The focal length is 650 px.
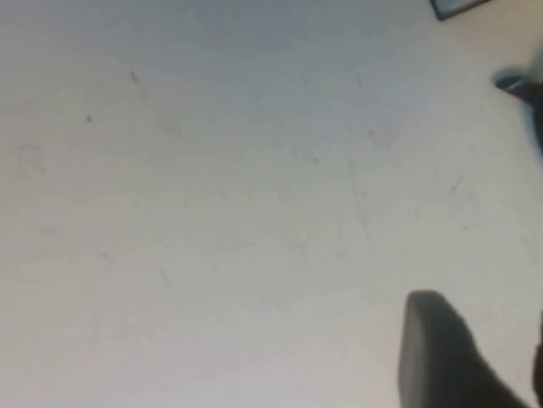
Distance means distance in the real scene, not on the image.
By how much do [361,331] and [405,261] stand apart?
0.109ft

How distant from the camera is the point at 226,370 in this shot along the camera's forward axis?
263 mm

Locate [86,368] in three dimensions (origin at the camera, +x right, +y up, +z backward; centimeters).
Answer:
(-7.6, -6.8, -26.5)

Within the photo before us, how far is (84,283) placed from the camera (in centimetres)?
26.6

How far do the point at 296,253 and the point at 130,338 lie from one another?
0.250ft

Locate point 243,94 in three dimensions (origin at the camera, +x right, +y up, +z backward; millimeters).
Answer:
(-11, 45, -266)

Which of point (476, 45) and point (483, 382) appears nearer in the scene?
point (483, 382)

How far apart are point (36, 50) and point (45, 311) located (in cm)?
10.7

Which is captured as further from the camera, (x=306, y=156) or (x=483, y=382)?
(x=306, y=156)

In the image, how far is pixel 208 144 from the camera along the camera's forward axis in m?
0.266

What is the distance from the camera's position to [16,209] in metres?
0.267

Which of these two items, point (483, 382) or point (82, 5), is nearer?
point (483, 382)

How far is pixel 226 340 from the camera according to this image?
26.3 centimetres

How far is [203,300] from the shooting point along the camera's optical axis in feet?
0.866

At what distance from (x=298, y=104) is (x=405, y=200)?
58mm

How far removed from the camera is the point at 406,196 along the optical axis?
0.262 metres

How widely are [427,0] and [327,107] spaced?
0.187 feet

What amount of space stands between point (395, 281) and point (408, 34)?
9.8 cm

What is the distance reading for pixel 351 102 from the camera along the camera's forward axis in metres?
0.264

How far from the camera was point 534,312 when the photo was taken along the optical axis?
10.23 inches

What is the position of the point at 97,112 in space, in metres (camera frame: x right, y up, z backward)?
(-0.071, 0.037, -0.267)
